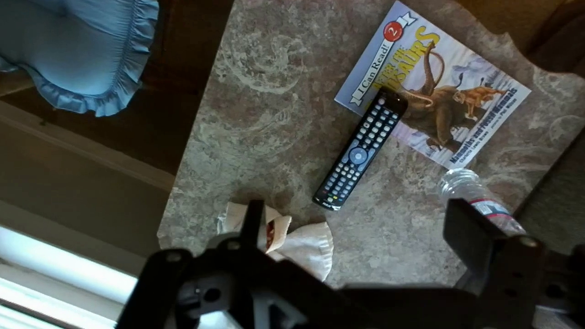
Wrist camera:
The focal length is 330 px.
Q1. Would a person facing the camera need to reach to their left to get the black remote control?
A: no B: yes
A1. B

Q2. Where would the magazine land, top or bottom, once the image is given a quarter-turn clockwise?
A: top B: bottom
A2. B

